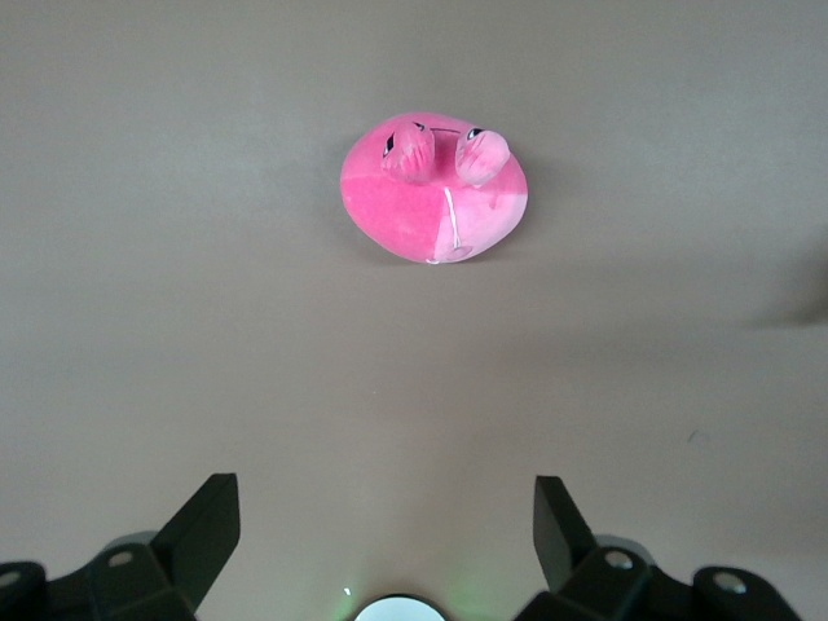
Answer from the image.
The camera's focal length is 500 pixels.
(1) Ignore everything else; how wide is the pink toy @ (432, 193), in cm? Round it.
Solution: 19 cm.
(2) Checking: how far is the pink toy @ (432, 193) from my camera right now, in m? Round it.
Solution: 0.45 m.
